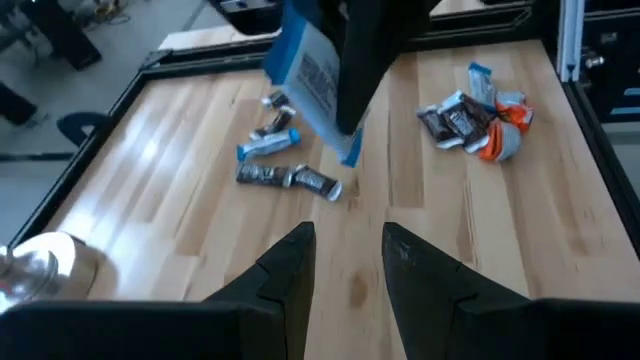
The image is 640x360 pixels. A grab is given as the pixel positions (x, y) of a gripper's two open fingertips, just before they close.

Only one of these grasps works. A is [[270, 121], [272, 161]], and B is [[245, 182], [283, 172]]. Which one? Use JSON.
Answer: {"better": "A", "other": "too_narrow"}

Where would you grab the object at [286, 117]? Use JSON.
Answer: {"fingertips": [[267, 199], [277, 158]]}

